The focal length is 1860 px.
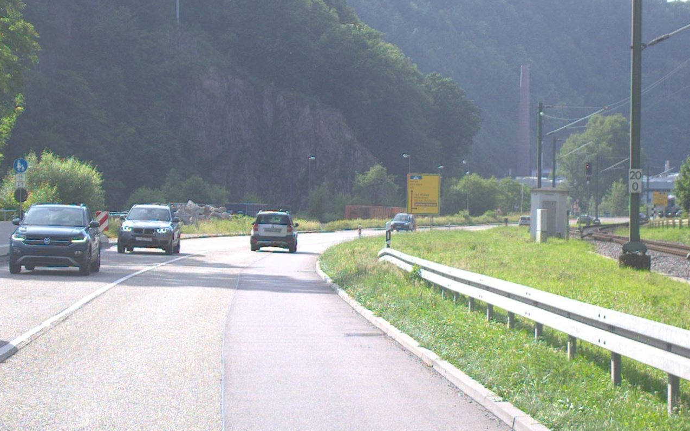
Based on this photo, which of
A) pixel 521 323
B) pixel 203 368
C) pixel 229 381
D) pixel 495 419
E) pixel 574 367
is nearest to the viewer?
pixel 495 419

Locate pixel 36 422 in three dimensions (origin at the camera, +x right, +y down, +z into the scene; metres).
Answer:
(-2.20, 1.47, 13.18)

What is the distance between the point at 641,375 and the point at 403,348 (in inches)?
229

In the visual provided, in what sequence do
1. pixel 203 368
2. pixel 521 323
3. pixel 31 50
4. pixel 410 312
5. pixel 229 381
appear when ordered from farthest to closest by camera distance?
pixel 31 50
pixel 410 312
pixel 521 323
pixel 203 368
pixel 229 381

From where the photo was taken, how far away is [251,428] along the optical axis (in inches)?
508

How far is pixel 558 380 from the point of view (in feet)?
48.0

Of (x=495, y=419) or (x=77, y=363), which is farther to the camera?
(x=77, y=363)

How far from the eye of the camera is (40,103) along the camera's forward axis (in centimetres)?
7165

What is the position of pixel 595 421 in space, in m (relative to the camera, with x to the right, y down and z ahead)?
(1.67, 1.36, 12.38)

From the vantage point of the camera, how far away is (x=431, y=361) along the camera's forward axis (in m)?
18.8

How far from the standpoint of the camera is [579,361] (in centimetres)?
1574

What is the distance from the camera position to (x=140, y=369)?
17.6 meters

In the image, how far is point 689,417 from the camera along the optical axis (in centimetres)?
1213

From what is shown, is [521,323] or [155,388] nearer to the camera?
[155,388]

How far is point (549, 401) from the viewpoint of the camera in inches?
532

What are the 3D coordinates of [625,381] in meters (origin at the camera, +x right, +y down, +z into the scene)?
(2.19, 1.29, 14.56)

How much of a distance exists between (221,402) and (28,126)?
5948cm

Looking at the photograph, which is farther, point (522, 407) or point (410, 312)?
point (410, 312)

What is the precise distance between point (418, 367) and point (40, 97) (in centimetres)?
5522

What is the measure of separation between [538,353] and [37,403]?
507 centimetres

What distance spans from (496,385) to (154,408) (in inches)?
117

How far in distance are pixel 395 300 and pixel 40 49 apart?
4271 cm

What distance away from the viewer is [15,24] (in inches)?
2389
